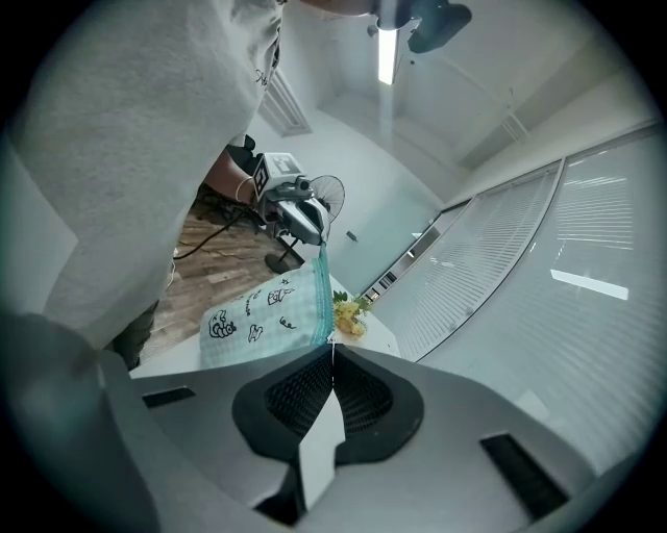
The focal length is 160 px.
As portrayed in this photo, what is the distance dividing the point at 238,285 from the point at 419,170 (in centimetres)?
312.6

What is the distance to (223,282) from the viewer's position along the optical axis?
129.8 cm

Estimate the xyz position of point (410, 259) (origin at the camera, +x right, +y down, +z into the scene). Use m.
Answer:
(1.241, -0.125, 2.451)

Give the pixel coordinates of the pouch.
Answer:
[266,311]

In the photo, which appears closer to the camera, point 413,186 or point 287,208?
point 287,208

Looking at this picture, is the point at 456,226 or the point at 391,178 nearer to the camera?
the point at 456,226

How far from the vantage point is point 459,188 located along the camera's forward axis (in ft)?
6.781

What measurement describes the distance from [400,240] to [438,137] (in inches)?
83.38

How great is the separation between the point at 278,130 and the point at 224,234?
2369mm

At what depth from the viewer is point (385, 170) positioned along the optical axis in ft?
7.694

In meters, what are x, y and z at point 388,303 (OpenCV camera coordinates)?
(0.491, 0.332, 1.387)

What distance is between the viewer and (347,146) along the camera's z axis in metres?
2.404

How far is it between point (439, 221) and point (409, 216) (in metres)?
0.507

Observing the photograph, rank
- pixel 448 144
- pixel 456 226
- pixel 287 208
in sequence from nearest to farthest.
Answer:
pixel 287 208 < pixel 456 226 < pixel 448 144

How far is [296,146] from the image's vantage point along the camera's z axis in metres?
2.556

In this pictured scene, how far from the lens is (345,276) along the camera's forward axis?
2681 millimetres

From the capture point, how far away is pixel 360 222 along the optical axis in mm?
2515

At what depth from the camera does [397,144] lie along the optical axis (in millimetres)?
2250
